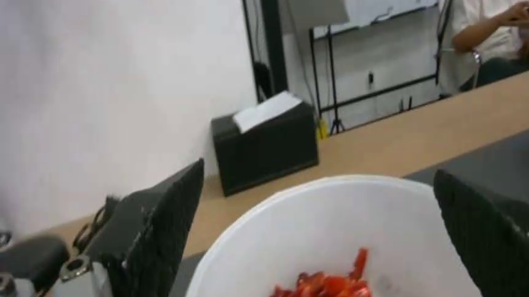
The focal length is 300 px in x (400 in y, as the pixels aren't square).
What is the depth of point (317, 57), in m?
2.933
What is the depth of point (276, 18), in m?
0.786
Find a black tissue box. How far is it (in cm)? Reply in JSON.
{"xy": [279, 147], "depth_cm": 60.0}
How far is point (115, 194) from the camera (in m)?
0.659
